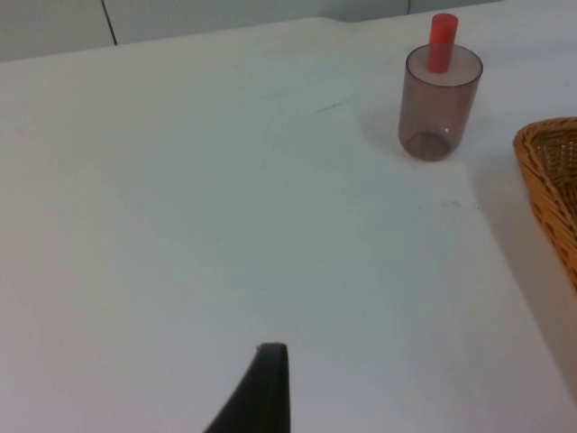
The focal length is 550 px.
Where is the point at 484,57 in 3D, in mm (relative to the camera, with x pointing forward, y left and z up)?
(701, -242, 213)

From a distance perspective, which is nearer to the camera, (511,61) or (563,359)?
(563,359)

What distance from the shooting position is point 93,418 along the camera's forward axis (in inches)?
16.01

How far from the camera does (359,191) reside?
0.55 m

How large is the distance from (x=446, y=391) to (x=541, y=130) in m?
0.25

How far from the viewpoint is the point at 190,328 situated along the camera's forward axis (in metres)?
0.45

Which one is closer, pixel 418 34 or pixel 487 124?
pixel 487 124

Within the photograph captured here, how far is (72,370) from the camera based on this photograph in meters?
0.43

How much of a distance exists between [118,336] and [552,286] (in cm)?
36.3

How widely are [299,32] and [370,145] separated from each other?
0.809 feet

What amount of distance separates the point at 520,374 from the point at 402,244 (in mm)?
146

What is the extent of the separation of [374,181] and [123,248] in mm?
252

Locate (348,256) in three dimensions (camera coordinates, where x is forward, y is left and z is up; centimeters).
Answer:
(49.8, -5.1, -2.7)

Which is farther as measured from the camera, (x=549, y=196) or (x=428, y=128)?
(x=428, y=128)

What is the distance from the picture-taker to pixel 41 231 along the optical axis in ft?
1.74

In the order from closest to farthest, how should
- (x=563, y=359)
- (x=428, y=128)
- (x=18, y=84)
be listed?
(x=563, y=359) → (x=428, y=128) → (x=18, y=84)

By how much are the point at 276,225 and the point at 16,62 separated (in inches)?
17.70

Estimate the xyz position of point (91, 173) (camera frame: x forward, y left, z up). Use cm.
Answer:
(58.0, 20.9, 5.5)

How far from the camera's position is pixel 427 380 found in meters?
0.42

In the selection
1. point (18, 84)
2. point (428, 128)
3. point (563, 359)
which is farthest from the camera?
point (18, 84)

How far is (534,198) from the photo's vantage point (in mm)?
481

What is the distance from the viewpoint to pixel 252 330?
45.0cm

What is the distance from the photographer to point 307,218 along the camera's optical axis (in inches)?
20.86
